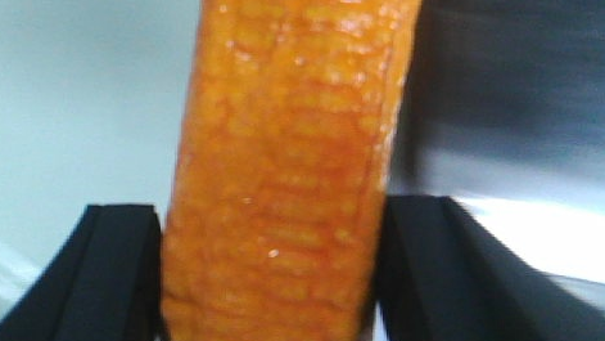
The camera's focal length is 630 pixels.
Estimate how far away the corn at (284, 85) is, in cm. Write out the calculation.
Real size ~ 3.3 cm
Endpoints: (192, 72), (400, 102)
Size in the image = sqrt((400 - 192)**2 + (102 - 72)**2) = 210 px
Depth = focal length * real size / size in the image = 630 * 3.3 / 210 = 9.9 cm
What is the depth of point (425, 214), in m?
0.11
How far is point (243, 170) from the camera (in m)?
0.10
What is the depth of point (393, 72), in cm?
9.9
